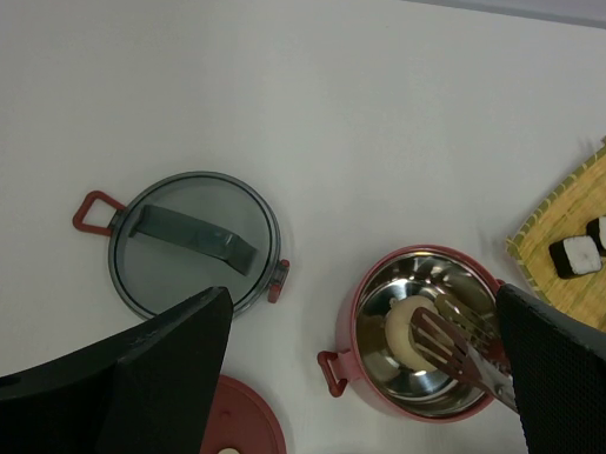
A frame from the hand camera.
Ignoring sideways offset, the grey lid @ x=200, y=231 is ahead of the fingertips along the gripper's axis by 6.0 inches.
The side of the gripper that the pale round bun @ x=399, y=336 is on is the right.
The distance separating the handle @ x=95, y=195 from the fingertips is 13.9 inches.
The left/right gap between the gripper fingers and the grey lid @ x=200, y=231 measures 4.9 inches left.
